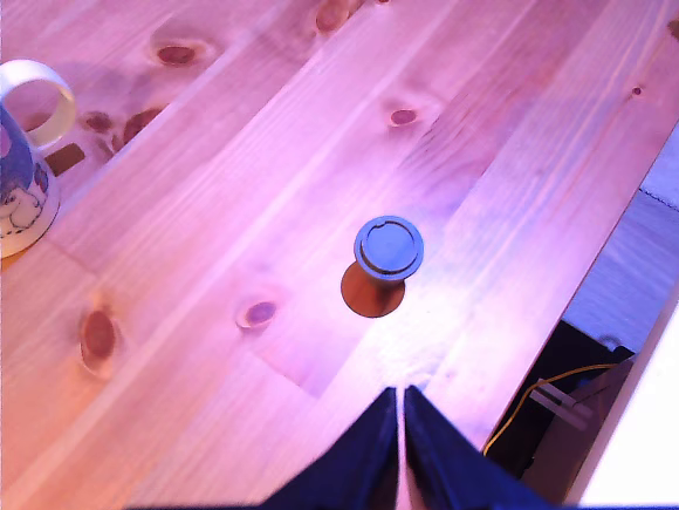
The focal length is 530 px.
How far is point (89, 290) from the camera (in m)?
0.290
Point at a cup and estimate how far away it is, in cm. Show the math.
Pixel: (29, 190)
Edges: (37, 62), (37, 239)
Span in pixels = 239 - 62 = 177 px
Real span ≈ 9.3 cm
Distance from the camera = focal length × real span / span in pixels = 530 × 9.3 / 177 = 27.8 cm
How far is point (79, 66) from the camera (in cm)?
33.6
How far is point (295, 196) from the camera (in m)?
0.320
